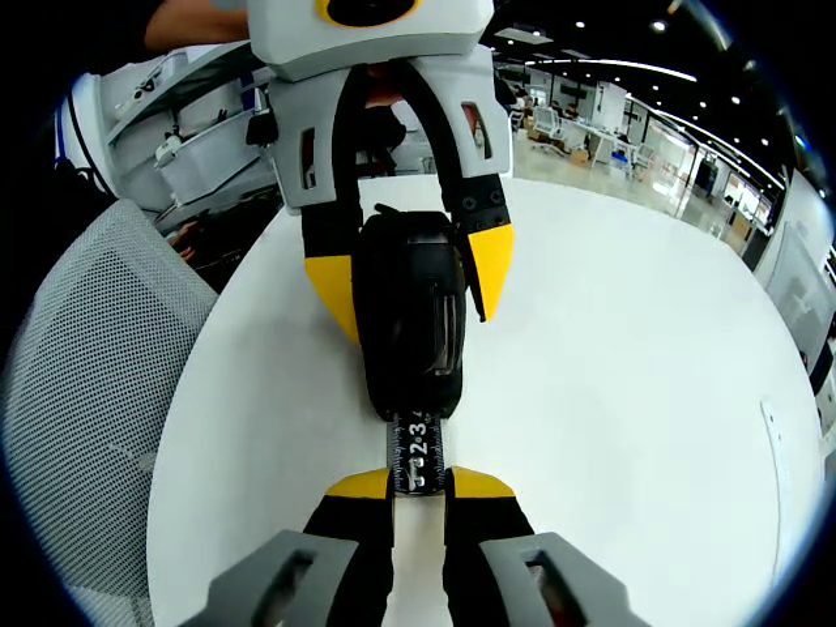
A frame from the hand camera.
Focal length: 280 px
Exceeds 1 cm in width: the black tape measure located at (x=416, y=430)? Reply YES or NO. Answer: YES
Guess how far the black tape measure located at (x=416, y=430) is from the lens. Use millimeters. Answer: 125
